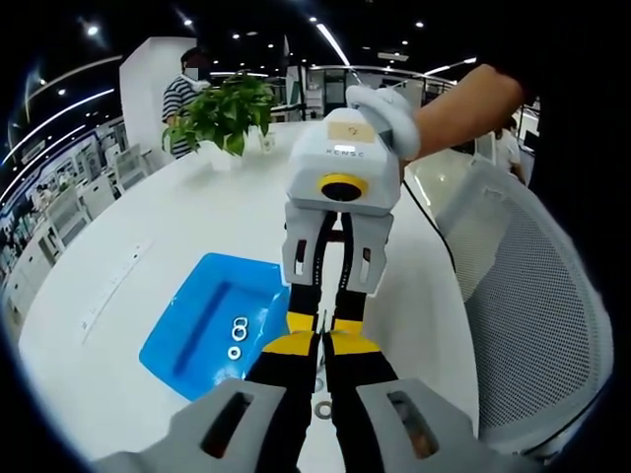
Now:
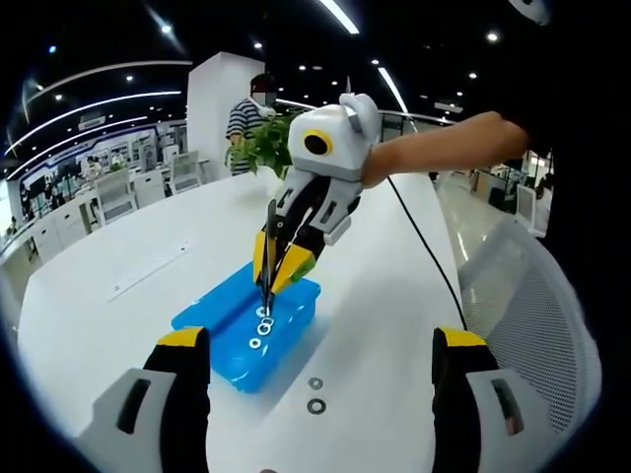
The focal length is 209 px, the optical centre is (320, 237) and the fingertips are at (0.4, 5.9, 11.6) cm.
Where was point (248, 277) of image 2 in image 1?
[207, 274]
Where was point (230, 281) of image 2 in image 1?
[188, 284]
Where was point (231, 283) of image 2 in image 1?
[190, 286]
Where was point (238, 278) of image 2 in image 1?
[195, 278]
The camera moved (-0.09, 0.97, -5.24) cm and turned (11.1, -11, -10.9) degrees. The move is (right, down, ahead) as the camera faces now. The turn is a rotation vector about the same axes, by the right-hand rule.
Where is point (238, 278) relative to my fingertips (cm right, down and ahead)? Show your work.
Match in image 1: (195, 278)
Lens distortion: large, but it has little effect on this depth
With the camera's turn undone = (195, 278) rotated by (-11.1, 11, 10.9) degrees = (231, 296)
Shift in y = 296 - 278 = 18 px
Pixels from centre = 296 - 237 = 59 px
Depth = (focal length · move down - pixels from centre · move ahead) / shift = (209 · 0.97 - 59 · (-5.24)) / 18 = (202.73 - (-309.16)) / 18 = 511.89 / 18 = 28.4 cm
Right of the camera ≈ -12.0 cm
Down from the camera ≈ 5.9 cm
From the fingertips = (right, down, depth) - fingertips = (-12.0, 5.9, 28.4) - (0.4, 5.9, 11.6) = (-12.4, 0.0, 16.8) cm
Between the fingers? no
